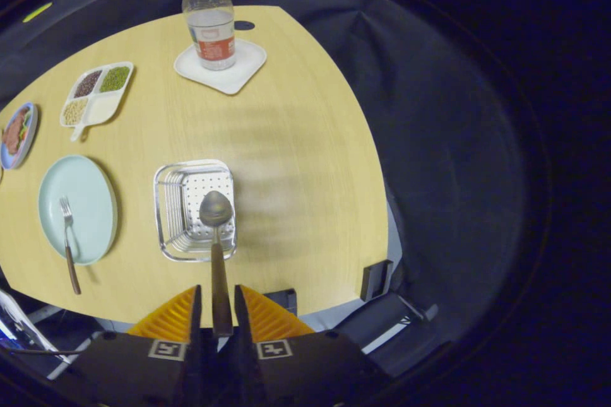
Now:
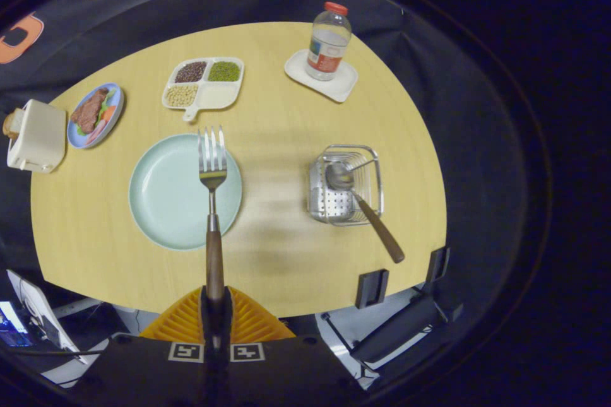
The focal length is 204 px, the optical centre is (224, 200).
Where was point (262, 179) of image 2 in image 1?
[142, 194]
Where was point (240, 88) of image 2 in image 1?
[124, 96]
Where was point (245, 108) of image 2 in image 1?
[128, 118]
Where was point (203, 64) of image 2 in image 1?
[98, 74]
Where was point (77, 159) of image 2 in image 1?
[10, 178]
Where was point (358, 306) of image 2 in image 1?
hidden
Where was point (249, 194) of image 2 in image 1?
[129, 211]
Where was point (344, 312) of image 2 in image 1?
hidden
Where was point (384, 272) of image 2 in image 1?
[290, 294]
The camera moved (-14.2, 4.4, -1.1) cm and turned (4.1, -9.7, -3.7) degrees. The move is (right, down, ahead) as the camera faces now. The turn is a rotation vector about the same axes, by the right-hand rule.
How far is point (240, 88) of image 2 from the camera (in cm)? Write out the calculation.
Same point in image 1: (124, 96)
Lens distortion: too large to triangulate
Estimated depth: about 33.5 cm
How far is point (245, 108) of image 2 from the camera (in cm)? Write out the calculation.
Same point in image 1: (128, 118)
Lens distortion: too large to triangulate
Estimated depth: about 33.3 cm
